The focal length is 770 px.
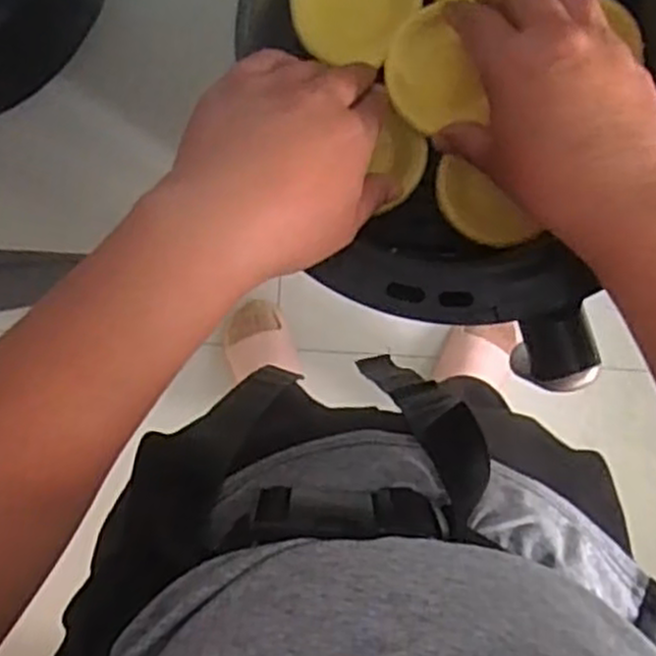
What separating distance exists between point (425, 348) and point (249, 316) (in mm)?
288

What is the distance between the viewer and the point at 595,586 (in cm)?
37.1

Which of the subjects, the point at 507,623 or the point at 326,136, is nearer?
the point at 507,623

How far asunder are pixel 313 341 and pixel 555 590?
3.153 feet

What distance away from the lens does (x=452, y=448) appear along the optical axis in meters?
0.362

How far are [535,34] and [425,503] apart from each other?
0.214 m

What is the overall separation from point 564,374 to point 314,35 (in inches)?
8.85

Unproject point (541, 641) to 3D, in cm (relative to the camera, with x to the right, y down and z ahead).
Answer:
(7.5, 11.0, 27.4)

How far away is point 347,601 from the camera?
0.911 feet

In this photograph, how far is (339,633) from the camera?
266 millimetres

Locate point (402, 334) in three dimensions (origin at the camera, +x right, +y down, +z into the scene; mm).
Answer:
(120, 10, 1240)

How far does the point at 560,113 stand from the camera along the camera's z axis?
30.9 centimetres

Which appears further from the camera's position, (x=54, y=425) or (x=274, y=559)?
(x=274, y=559)

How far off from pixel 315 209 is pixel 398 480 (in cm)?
13.9

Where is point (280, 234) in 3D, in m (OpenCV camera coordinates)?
(-0.019, -0.037, 0.303)

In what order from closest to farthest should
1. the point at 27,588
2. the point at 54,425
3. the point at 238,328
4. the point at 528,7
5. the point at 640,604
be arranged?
the point at 54,425 → the point at 27,588 → the point at 528,7 → the point at 640,604 → the point at 238,328

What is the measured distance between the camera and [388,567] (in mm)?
294

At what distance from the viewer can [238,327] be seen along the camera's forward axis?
121.3cm

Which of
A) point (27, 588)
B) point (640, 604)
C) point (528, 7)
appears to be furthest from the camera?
point (640, 604)

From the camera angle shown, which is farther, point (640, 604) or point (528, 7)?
point (640, 604)

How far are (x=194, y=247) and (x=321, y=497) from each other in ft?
0.428

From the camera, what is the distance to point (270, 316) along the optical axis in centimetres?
123.3

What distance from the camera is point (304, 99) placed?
327 millimetres
